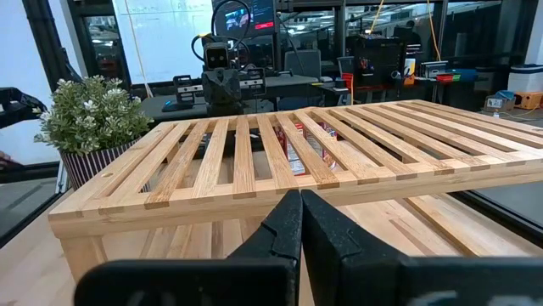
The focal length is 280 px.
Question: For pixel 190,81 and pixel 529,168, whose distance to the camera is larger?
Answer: pixel 190,81

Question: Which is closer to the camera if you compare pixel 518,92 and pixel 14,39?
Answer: pixel 14,39

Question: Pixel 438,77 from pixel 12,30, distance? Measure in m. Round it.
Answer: 3.5 m

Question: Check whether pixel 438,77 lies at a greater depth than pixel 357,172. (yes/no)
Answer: yes

